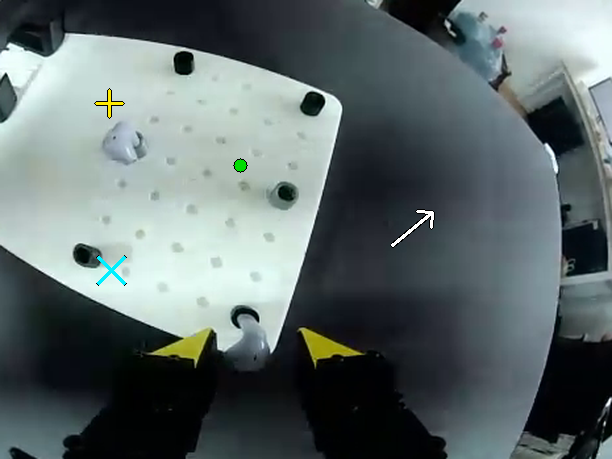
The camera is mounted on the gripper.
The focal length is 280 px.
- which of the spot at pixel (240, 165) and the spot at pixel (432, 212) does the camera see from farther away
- the spot at pixel (432, 212)
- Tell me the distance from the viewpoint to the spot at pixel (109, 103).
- 11.8 cm
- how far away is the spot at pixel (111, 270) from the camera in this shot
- 10.7 cm
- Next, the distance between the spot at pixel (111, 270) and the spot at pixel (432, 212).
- 19.6 cm
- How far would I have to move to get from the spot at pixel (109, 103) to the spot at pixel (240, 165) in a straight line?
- 8.9 cm
